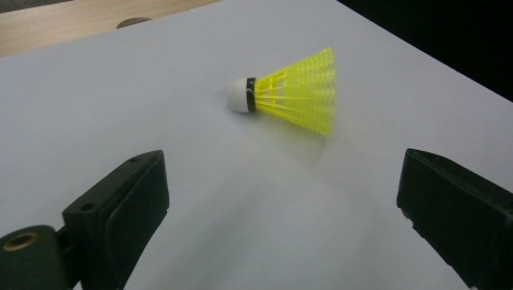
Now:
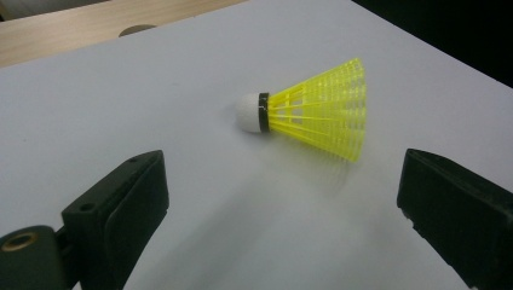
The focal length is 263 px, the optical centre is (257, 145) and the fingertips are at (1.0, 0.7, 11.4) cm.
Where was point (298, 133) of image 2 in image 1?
[280, 112]
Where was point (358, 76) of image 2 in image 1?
[329, 62]
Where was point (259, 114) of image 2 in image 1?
[247, 96]
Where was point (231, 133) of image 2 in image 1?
[222, 114]
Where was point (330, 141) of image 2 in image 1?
[307, 118]
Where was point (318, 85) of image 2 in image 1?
[297, 70]
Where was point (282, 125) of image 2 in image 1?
[267, 105]
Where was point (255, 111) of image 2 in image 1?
[244, 93]
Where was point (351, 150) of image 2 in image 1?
[324, 125]
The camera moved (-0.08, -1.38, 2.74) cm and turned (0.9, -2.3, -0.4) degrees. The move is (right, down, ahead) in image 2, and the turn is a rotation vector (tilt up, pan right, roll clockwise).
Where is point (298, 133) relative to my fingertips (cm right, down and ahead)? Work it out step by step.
In image 1: (280, 112)
Lens distortion: small
Without the rotation = (280, 112) rotated by (-0.9, 2.3, 0.4) degrees = (291, 116)
Disparity in y = 116 - 133 = -17 px
Pixels from centre = 116 - 145 = -29 px
Depth = (focal length * move down - pixels from centre * move ahead) / disparity = (263 * (-1.38) - (-29) * 2.74) / (-17) = (-362.94 - (-79.46)) / (-17) = -283.48 / (-17) = 16.7 cm
Right of the camera = (x - centre x) * depth / focal length = (298 - 257) * 16.7 / 263 = 2.6 cm
Down from the camera = (y - centre y) * depth / focal length = (133 - 145) * 16.7 / 263 = -0.8 cm
From the fingertips = (right, down, depth) - fingertips = (2.6, -0.8, 16.7) - (1.0, 0.7, 11.4) = (1.6, -1.5, 5.3) cm
Between the fingers? no
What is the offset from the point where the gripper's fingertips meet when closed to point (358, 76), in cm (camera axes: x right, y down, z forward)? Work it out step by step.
In image 1: (329, 62)
Lens distortion: small
Without the rotation = (329, 62) rotated by (-0.9, 2.3, 0.4) degrees = (341, 66)
Disparity in x = 341 - 358 = -17 px
Pixels from centre = 341 - 257 = 84 px
Depth = (focal length * move right - pixels from centre * move ahead) / disparity = (263 * (-0.08) - 84 * 2.74) / (-17) = (-21.04 - 230.16) / (-17) = -251.2 / (-17) = 14.8 cm
Right of the camera = (x - centre x) * depth / focal length = (358 - 257) * 14.8 / 263 = 5.7 cm
Down from the camera = (y - centre y) * depth / focal length = (76 - 145) * 14.8 / 263 = -3.9 cm
From the fingertips = (right, down, depth) - fingertips = (5.7, -3.9, 14.8) - (1.0, 0.7, 11.4) = (4.7, -4.6, 3.4) cm
Between the fingers? no
